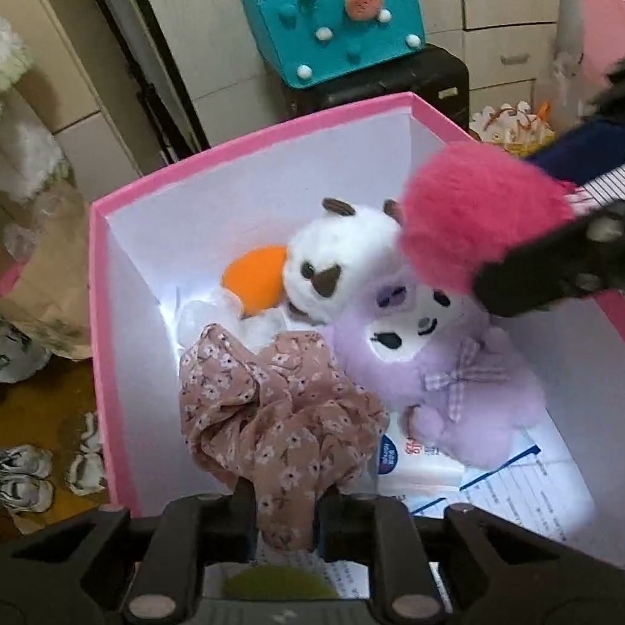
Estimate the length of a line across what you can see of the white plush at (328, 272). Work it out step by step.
Real size ~ 7.2 cm
Edge pixels: (298, 308), (381, 211)
Size in the image = sqrt((381 - 298)**2 + (308 - 211)**2) = 128 px
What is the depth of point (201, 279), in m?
0.298
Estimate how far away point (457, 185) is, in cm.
10.5
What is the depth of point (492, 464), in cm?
17.8
